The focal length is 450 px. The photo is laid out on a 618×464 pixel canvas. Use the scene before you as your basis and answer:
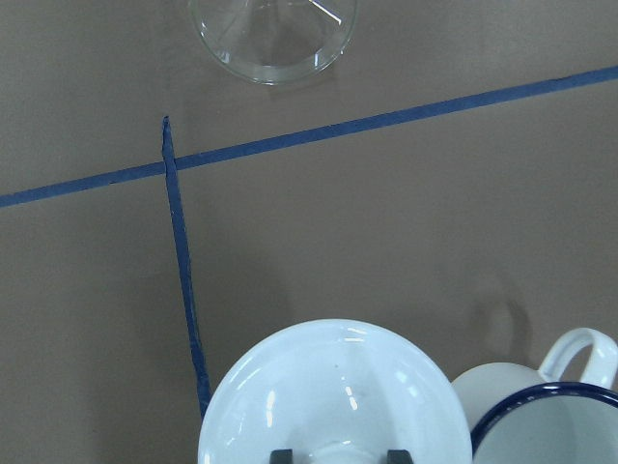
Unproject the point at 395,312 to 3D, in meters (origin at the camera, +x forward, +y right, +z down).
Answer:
(0.322, 0.062, 0.057)

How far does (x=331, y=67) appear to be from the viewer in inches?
13.66

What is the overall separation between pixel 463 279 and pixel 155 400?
0.242 m

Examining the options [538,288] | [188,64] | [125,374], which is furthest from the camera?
[188,64]

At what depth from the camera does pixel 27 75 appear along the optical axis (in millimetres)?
371

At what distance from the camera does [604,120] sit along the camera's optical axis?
0.323 meters

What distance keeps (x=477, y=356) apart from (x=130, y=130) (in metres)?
0.313

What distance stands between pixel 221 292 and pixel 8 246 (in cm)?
17.9

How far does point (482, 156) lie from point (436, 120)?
0.042 metres

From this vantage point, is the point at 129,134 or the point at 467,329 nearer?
the point at 467,329

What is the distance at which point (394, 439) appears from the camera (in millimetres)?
192

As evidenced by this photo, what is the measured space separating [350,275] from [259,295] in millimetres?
69

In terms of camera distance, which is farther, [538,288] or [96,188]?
[96,188]

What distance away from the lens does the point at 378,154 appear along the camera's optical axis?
0.336m

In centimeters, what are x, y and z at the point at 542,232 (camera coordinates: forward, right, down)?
(31.9, 16.6, -0.1)

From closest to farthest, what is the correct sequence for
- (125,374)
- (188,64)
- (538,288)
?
(538,288) → (125,374) → (188,64)

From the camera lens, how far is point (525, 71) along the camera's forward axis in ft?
1.090

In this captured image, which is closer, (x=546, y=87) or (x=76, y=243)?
(x=546, y=87)

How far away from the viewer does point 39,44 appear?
1.225 ft

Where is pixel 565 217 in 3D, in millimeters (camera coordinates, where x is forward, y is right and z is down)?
(318, 182, -11)

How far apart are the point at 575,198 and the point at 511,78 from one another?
0.099 metres

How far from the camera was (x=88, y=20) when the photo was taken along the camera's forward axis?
371 millimetres

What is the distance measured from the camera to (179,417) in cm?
32.9
